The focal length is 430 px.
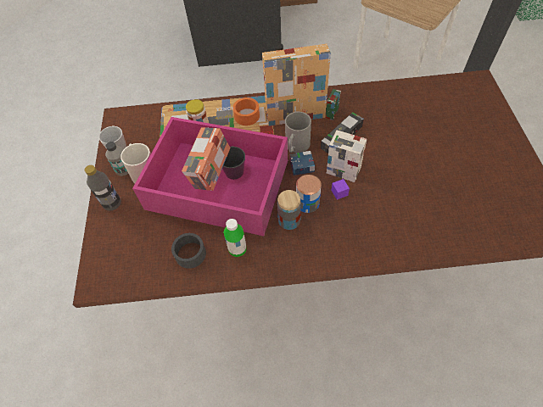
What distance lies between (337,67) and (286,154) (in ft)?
5.03

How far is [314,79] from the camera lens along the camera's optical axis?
1402 mm

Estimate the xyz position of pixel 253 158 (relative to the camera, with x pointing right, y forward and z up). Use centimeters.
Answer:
(-6.3, 147.0, 15.6)

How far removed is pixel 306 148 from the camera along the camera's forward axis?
4.847 feet

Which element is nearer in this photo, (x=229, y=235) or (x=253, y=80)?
(x=229, y=235)

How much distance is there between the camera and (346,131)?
1467mm

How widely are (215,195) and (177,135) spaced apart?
271 mm

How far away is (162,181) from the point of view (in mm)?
1434

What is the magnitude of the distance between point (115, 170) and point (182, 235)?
1.222 ft

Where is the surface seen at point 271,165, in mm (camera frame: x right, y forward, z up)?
(-1, 1449, 128)

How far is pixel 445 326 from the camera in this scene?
5.935 feet

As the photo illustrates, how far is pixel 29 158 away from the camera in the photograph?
2.42 metres

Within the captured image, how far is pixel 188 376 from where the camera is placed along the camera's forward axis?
1.75 meters

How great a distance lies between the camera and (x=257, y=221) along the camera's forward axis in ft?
4.07

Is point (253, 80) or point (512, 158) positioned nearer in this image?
point (512, 158)

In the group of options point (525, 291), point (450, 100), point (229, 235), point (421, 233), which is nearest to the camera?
point (229, 235)

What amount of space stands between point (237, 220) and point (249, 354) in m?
0.78

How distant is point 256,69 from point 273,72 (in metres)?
1.46

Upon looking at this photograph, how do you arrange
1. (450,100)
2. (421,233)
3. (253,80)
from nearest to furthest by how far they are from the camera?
(421,233) < (450,100) < (253,80)

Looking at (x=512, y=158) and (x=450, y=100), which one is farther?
(x=450, y=100)

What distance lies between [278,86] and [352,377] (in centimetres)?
116.3

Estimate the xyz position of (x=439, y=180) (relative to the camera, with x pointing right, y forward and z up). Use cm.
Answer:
(54.6, 139.1, 7.6)

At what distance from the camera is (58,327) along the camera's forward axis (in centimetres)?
187.9
